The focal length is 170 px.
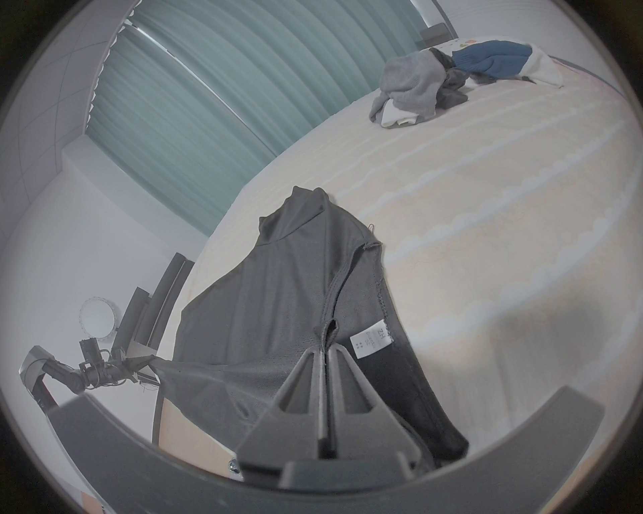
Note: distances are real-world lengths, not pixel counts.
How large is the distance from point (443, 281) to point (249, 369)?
0.209m

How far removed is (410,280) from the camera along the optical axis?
0.135m

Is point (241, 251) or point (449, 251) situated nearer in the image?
point (449, 251)

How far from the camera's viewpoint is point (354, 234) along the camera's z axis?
19.5cm

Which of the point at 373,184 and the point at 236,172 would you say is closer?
the point at 373,184

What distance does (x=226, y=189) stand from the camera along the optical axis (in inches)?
68.57

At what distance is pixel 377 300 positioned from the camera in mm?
142

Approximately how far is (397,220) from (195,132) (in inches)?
80.29

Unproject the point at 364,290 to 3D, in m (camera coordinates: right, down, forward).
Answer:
(0.040, 0.031, 0.155)

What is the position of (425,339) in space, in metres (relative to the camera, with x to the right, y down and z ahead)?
(0.073, 0.057, 0.103)

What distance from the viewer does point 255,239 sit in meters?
0.422

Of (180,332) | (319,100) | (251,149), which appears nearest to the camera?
(180,332)

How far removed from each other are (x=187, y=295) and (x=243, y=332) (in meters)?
0.624

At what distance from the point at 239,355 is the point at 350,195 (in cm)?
28.6

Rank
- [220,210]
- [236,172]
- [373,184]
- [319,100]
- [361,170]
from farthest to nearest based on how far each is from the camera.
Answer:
[220,210] > [236,172] > [319,100] > [361,170] > [373,184]

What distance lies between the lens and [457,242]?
4.84 inches

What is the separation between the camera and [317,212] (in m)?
0.278

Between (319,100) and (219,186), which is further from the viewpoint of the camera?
(219,186)

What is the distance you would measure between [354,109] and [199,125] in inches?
58.64

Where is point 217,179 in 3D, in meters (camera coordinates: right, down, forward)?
(-1.140, -0.859, 1.640)

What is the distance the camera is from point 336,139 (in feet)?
1.644

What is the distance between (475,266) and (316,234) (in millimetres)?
196

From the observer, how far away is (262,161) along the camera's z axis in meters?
1.483
